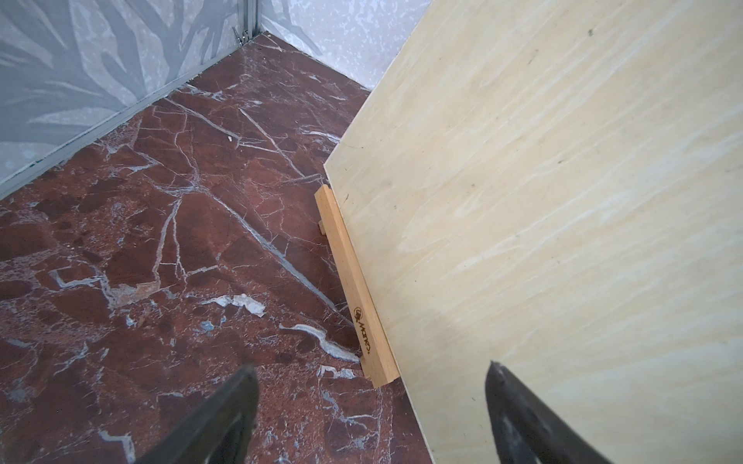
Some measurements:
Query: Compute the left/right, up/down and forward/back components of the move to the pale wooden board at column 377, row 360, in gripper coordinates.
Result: right 0.7 cm, down 10.2 cm, forward 8.7 cm
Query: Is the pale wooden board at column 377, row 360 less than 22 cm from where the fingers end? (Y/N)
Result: Y
